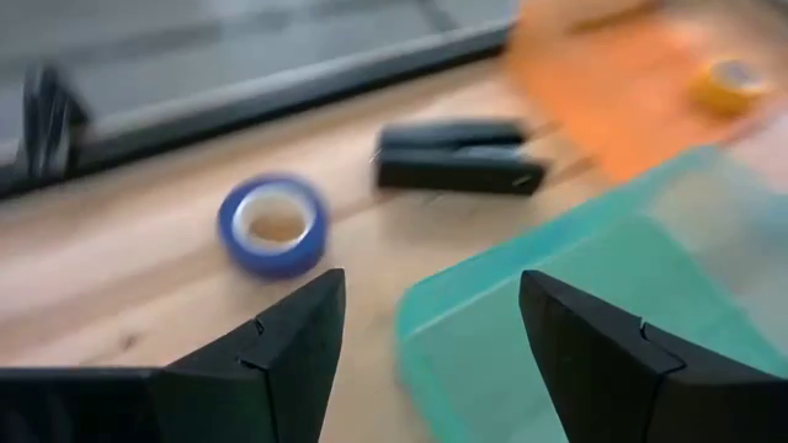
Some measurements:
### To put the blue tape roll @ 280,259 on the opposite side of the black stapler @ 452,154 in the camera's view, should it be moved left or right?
Right.

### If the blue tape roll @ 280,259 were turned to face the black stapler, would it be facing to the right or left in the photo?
Right.

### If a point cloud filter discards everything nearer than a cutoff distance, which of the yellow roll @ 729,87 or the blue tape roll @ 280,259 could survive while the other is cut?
The yellow roll.

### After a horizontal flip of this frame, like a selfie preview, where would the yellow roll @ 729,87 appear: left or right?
Left.

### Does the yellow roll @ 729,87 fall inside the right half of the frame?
Yes.

